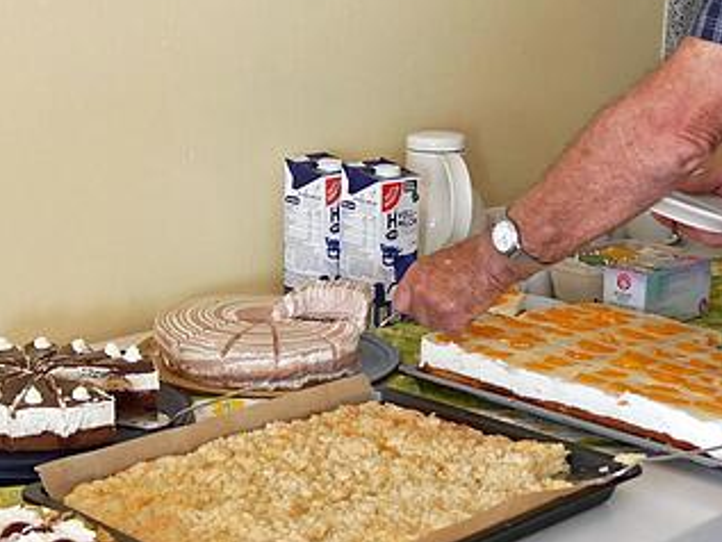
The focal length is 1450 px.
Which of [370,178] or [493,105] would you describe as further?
[493,105]

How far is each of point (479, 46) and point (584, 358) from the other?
2.54 ft

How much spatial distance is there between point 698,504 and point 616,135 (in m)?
0.37

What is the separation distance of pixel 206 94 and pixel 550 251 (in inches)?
23.4

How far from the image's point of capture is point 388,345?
182cm

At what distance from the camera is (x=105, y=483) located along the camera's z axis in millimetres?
1305

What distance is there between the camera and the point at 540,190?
1.51 m

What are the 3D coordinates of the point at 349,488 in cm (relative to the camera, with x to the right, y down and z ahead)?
(-1, 20, 134)

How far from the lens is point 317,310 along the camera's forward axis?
177cm

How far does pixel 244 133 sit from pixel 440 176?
0.98 ft

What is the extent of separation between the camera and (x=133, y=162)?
185 centimetres

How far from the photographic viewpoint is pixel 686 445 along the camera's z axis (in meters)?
1.53

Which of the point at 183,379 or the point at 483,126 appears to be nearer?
the point at 183,379

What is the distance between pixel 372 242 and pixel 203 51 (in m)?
0.33

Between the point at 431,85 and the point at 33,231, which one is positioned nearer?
the point at 33,231

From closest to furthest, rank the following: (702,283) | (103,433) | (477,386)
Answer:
(103,433) < (477,386) < (702,283)

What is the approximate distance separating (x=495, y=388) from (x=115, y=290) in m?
0.52

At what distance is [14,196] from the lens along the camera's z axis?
1718 mm

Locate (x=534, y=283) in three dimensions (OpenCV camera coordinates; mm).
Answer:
(253, 18, 2179)

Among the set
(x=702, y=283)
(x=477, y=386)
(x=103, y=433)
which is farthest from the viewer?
(x=702, y=283)

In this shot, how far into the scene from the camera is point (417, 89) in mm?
2233

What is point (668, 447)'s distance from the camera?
1.53 meters

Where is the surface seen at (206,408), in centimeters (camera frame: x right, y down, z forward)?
(-17, 15, 160)
